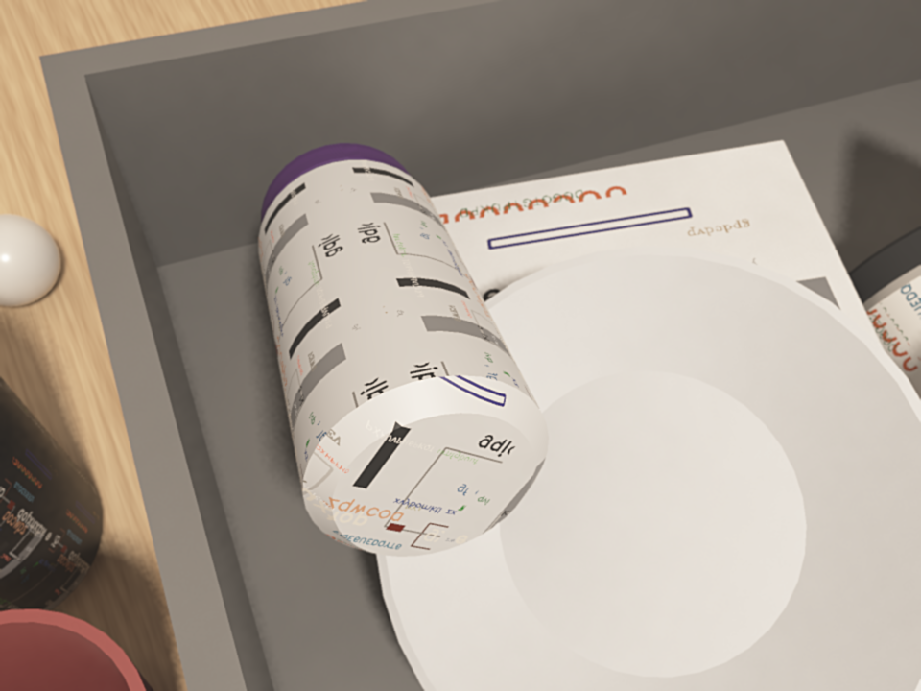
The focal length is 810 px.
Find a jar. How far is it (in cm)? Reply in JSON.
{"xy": [389, 361], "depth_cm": 18.7}
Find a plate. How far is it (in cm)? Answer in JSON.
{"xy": [686, 495], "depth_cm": 26.1}
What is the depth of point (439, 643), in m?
0.257
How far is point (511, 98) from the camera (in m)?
0.372
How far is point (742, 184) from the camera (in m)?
0.351
